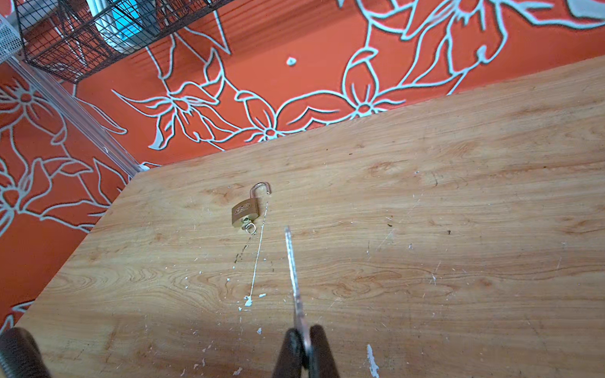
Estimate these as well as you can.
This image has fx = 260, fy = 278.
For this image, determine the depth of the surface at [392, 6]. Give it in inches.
Somewhere near 17 in.
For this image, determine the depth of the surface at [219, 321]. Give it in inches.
Somewhere near 14 in.
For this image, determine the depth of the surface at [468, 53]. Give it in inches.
Somewhere near 17 in.
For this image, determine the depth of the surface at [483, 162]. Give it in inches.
Somewhere near 14 in.
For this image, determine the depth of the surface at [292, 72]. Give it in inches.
Somewhere near 21 in.
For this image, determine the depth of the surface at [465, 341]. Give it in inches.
Somewhere near 9 in.
